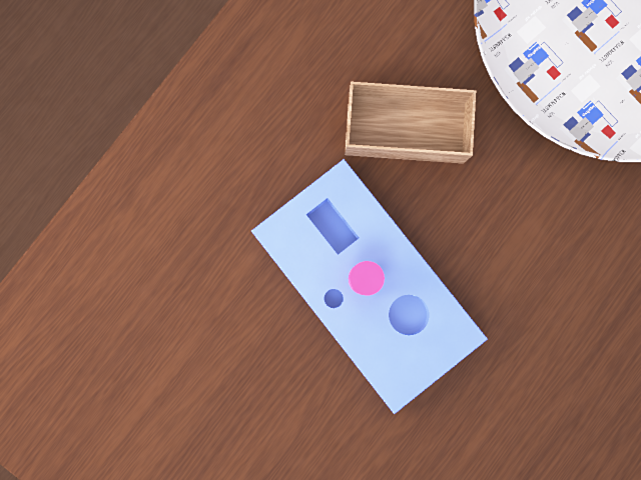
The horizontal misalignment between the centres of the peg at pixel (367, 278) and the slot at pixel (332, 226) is 0.049m.
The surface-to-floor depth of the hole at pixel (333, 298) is 0.012m.
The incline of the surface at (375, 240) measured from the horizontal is 0°.
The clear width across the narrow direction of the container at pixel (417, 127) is 0.048m.
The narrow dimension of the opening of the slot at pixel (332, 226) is 0.022m.
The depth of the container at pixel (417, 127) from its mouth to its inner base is 0.031m.
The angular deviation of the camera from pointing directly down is 4°.
